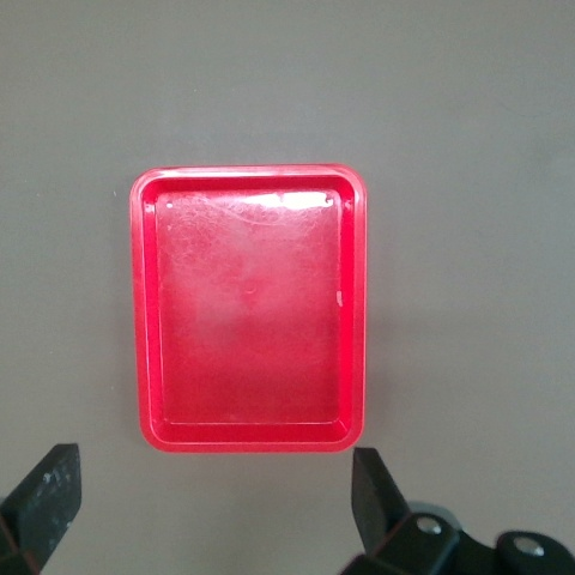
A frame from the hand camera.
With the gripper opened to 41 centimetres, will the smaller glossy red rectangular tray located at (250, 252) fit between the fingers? yes
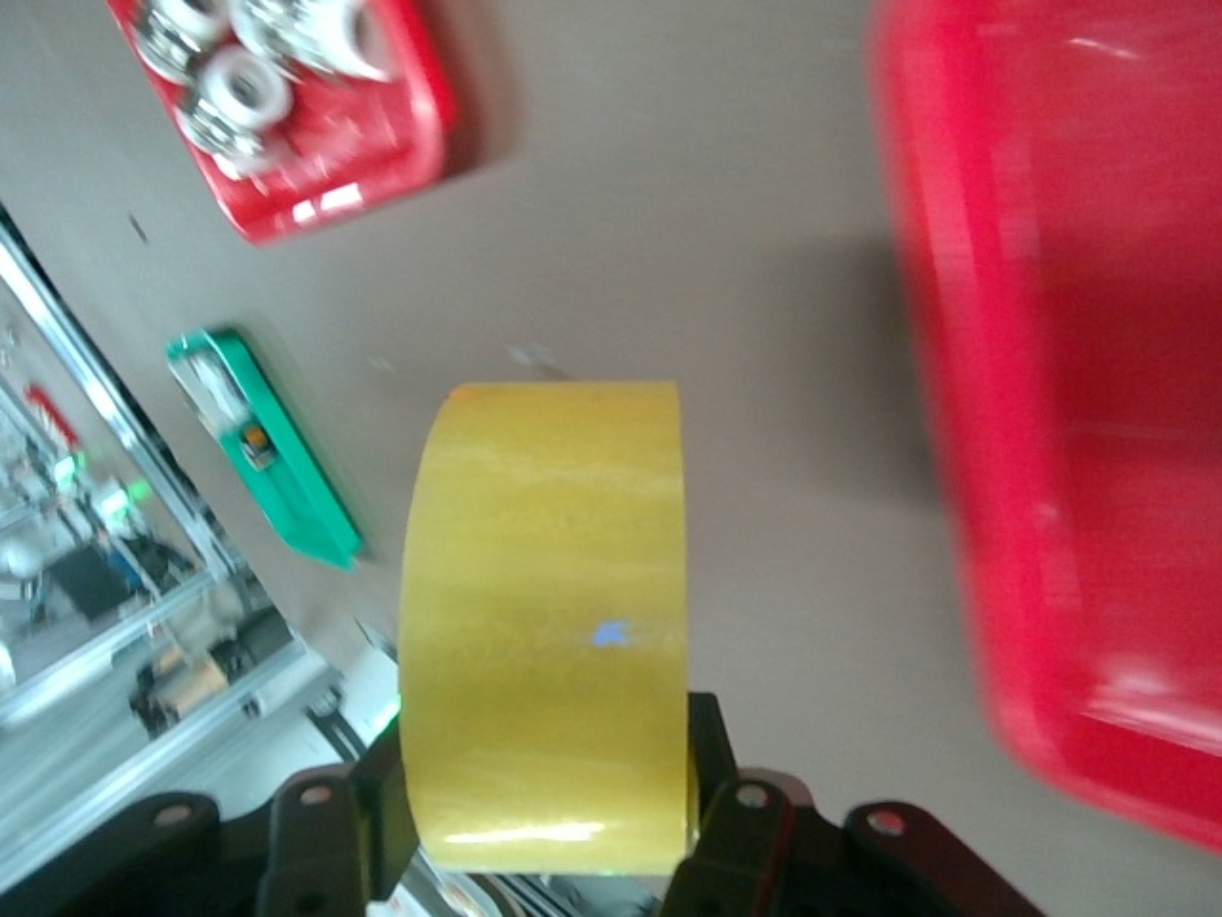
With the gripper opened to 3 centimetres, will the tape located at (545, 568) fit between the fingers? no
